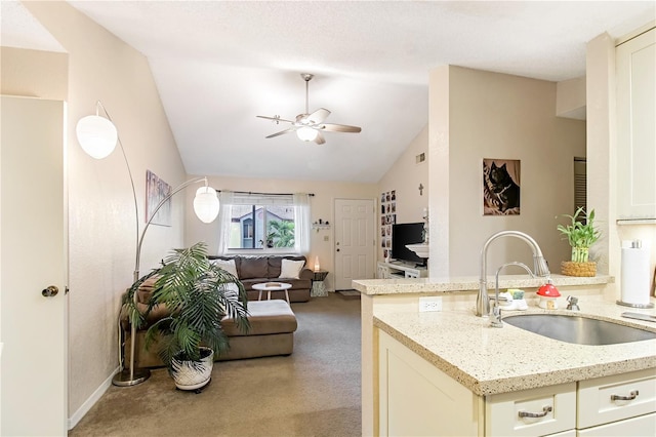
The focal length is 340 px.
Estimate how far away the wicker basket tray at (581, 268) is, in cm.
198.8
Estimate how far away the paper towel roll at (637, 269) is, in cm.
178.7
